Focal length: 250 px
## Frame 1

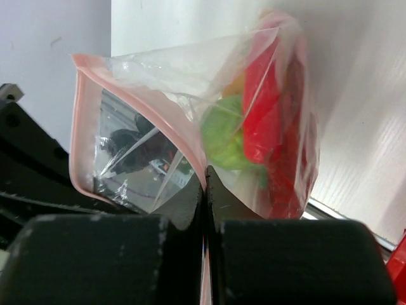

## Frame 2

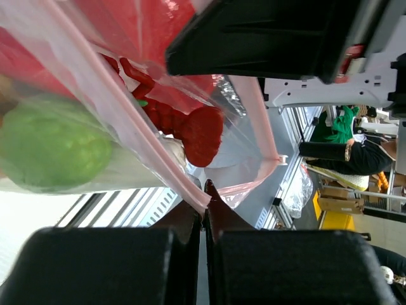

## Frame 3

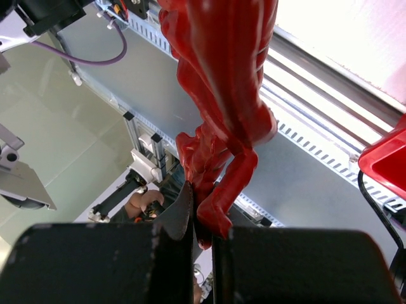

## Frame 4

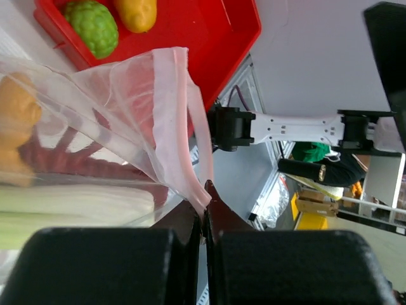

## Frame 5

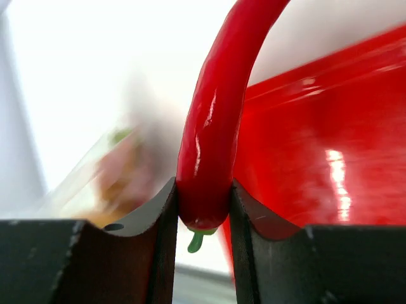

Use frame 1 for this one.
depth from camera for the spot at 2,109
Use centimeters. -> 14.7 cm.
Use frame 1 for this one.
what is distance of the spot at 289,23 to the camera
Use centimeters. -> 34.0 cm.
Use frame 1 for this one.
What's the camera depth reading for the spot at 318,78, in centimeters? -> 34.3 cm.
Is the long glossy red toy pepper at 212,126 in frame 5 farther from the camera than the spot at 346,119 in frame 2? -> No.
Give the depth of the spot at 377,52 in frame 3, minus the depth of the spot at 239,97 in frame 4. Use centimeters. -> -48.9 cm.
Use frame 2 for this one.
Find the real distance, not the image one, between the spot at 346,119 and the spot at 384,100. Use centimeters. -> 103.9 cm.
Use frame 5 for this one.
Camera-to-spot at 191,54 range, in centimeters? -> 37.9 cm.
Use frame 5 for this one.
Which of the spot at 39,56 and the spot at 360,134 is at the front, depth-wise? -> The spot at 360,134.
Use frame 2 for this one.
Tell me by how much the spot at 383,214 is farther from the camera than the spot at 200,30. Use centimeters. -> 372.4 cm.
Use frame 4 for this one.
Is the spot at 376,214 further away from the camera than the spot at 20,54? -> Yes.
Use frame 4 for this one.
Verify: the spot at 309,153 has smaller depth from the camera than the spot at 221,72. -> No.
